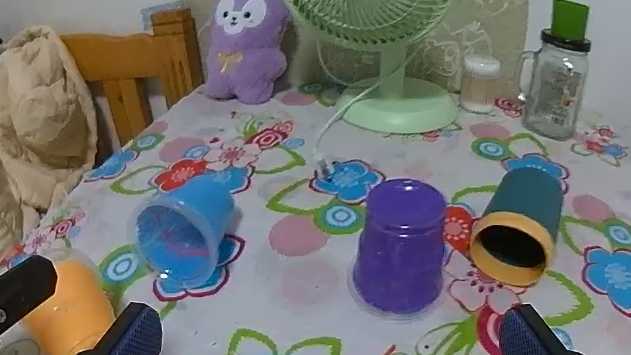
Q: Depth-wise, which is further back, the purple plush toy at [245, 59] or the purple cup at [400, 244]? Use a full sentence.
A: Seen from the camera, of the purple plush toy at [245, 59] and the purple cup at [400, 244] the further one is the purple plush toy.
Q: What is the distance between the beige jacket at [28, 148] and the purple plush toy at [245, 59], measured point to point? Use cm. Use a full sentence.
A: The distance separating the beige jacket at [28, 148] and the purple plush toy at [245, 59] is roughly 48.0 cm.
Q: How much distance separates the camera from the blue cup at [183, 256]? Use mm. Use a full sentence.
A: From the lens, the blue cup at [183, 256] is about 336 mm away.
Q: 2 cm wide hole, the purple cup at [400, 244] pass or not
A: No
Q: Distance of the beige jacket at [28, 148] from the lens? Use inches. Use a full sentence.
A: The camera sees the beige jacket at [28, 148] at a depth of 25.1 in.
